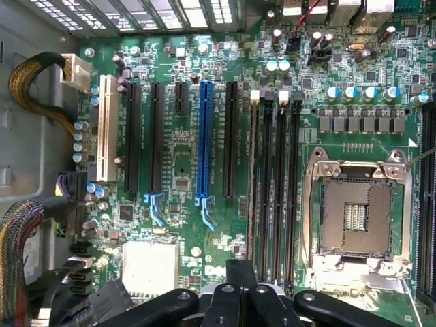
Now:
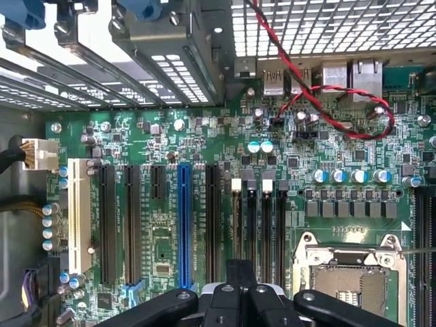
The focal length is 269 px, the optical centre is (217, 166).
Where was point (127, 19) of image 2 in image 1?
out of view
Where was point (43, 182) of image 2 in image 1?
[75, 102]
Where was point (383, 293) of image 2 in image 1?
[389, 204]
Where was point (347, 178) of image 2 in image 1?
[358, 97]
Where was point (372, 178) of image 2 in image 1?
[382, 97]
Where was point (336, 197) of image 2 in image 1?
[347, 114]
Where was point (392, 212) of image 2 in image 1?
[400, 126]
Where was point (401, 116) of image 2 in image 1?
[412, 39]
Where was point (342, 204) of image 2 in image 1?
[352, 120]
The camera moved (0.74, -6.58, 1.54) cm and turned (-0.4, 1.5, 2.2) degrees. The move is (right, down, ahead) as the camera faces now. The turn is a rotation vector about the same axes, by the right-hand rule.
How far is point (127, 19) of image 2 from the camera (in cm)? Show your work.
In image 1: out of view, so can't triangulate
Estimated depth ≈ 9.0 cm
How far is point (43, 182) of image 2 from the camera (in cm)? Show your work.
In image 1: (75, 102)
Lens distortion: small
Without the rotation = (75, 102) rotated by (0.4, -1.5, -2.2) degrees = (63, 105)
Shift in y = 105 - 182 = -77 px
Pixels from centre = 105 - 166 = -61 px
Depth = (focal length * move down - pixels from centre * move ahead) / shift = (269 * (-6.58) - (-61) * 1.54) / (-77) = (-1770.02 - (-93.94)) / (-77) = -1676.08 / (-77) = 21.8 cm
